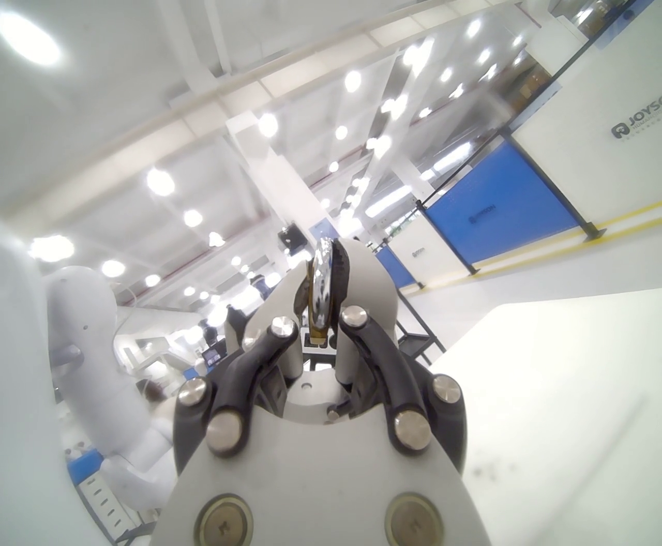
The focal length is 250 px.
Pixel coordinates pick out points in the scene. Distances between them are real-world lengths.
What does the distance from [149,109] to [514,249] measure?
5.154 m

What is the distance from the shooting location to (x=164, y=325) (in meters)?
6.232

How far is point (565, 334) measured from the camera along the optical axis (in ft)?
1.330

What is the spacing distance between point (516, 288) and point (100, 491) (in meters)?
3.795

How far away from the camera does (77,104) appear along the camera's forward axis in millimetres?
2873

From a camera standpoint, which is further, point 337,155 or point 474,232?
point 337,155

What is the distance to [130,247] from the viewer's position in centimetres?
485.2

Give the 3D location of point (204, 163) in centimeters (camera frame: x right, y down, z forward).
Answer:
(-213.0, -178.3, 434.8)

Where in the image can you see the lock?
(321, 296)

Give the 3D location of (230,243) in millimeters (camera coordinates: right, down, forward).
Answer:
(-2484, -524, 6528)

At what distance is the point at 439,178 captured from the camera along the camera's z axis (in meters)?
6.682

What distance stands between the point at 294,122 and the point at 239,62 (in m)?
1.303

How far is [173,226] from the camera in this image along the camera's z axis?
5.099 meters

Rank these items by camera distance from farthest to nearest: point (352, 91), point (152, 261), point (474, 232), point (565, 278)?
point (152, 261)
point (352, 91)
point (474, 232)
point (565, 278)

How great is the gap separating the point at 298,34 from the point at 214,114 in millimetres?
1874

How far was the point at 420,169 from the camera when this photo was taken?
702.0 cm

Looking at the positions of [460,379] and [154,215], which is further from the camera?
[154,215]

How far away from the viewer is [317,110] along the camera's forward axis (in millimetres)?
4762
